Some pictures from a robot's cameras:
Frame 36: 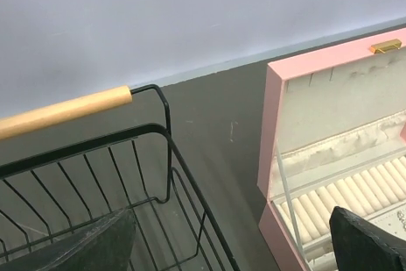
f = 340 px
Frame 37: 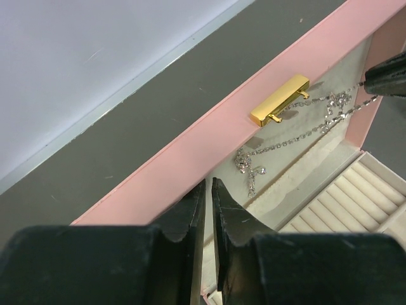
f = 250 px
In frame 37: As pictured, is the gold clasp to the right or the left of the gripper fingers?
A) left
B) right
B)
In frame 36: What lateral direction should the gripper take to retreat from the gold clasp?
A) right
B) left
B)
